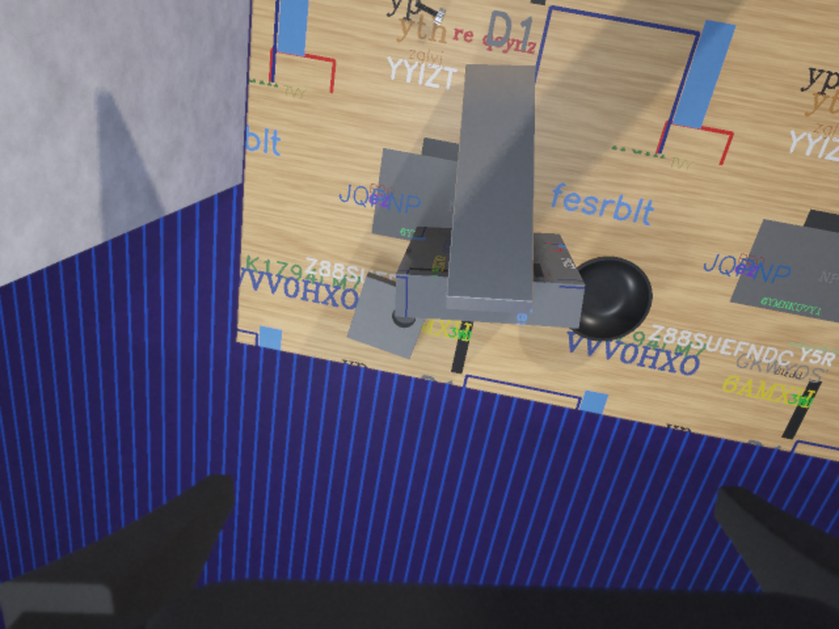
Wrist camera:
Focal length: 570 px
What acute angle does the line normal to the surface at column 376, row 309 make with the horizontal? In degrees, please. 90
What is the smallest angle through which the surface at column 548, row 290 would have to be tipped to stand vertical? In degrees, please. 89
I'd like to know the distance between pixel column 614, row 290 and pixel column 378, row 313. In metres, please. 0.222
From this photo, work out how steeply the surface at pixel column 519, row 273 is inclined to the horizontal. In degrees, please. 48
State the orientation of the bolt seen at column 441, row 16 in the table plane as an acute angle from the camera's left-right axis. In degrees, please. 25
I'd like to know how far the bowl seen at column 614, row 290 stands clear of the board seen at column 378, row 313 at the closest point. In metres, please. 0.116
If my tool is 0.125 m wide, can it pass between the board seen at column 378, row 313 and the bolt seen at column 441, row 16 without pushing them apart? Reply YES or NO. YES
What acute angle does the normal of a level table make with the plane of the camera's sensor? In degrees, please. 67
